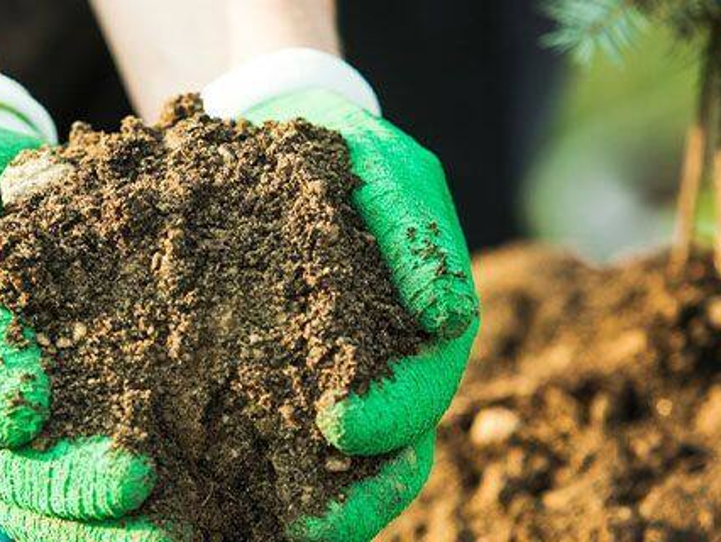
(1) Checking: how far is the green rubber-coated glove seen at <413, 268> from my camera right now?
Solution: Somewhere near 61.0 centimeters.
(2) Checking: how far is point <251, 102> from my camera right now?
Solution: Somewhere near 70.1 centimeters.
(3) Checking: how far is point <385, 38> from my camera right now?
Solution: Somewhere near 107.8 centimeters.
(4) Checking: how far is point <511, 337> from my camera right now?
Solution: Somewhere near 91.5 centimeters.
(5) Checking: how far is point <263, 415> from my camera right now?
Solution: Somewhere near 59.0 centimeters.
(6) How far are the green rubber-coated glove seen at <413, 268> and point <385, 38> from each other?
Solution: Roughly 49.1 centimeters in a straight line.
